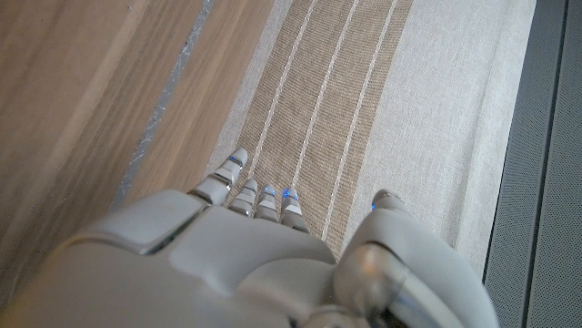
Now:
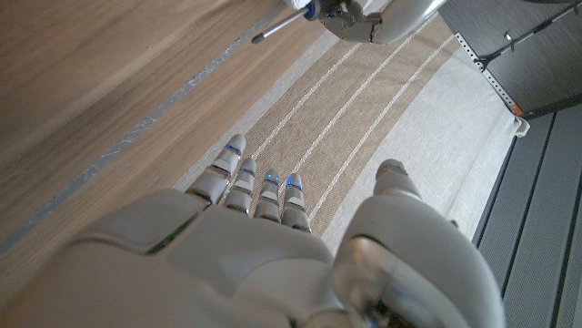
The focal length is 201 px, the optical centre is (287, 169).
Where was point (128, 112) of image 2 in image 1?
[137, 104]
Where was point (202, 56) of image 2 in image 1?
[186, 12]
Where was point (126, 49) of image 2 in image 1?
[107, 14]
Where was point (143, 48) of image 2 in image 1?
[124, 10]
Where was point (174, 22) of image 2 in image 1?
out of view
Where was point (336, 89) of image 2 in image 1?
[328, 15]
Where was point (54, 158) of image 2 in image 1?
[87, 177]
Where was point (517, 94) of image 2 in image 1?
out of view
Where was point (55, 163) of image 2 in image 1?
[91, 182]
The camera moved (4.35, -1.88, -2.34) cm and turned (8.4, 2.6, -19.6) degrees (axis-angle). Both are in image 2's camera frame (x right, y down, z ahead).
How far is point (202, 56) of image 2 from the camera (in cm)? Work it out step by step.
In image 1: (186, 12)
Lens distortion: small, but non-square pixels can throw off triangulation
Depth by eye ≈ 25.6 cm
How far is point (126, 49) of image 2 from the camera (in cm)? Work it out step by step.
In image 1: (107, 14)
Lens distortion: small, but non-square pixels can throw off triangulation
Depth by eye ≈ 16.9 cm
